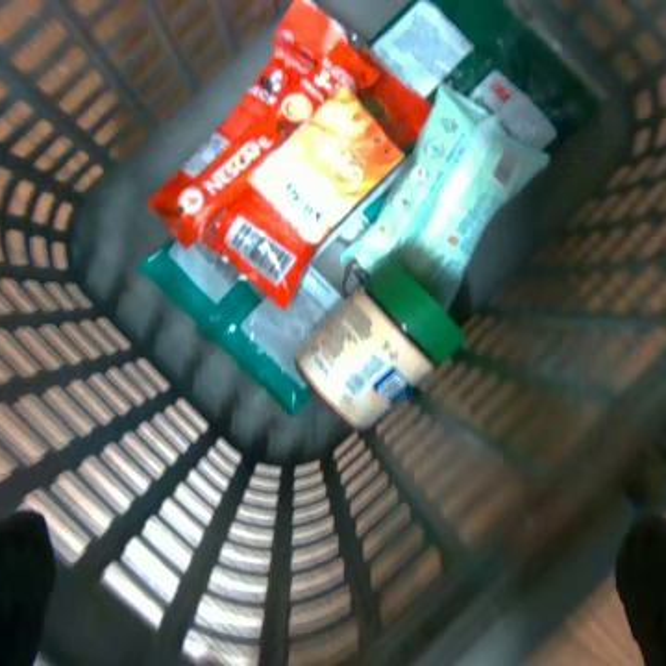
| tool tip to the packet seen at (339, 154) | 276 mm |
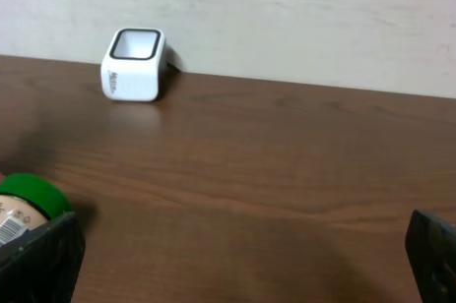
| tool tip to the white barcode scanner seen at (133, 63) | 439 mm |
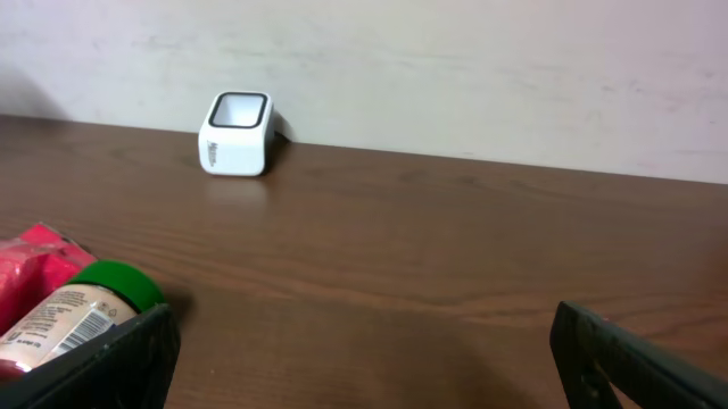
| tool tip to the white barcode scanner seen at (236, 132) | 439 mm |
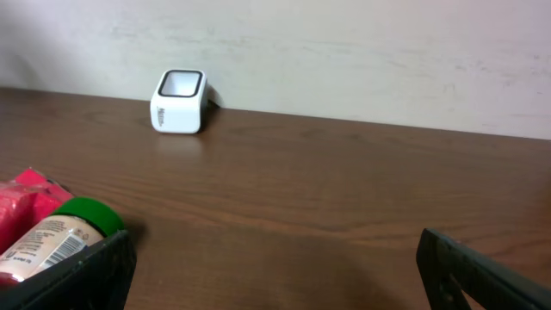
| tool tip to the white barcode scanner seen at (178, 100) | 439 mm |
